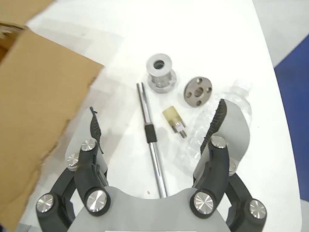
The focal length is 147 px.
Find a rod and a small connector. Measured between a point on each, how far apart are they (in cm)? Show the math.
Rod: pixel (151, 132), depth ≈ 26.6 cm
Small connector: pixel (171, 115), depth ≈ 26.3 cm
Gap across the image ≈ 4.9 cm
Depth gap = 26.6 - 26.3 = 0.3 cm
Distance = √(gap across the image² + depth gap²) = √(4.9² + 0.3²) = 4.9 cm
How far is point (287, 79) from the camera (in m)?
0.609
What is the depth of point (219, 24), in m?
0.331
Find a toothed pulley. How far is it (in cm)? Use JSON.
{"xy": [161, 74], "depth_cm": 24.7}
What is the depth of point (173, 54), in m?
0.327
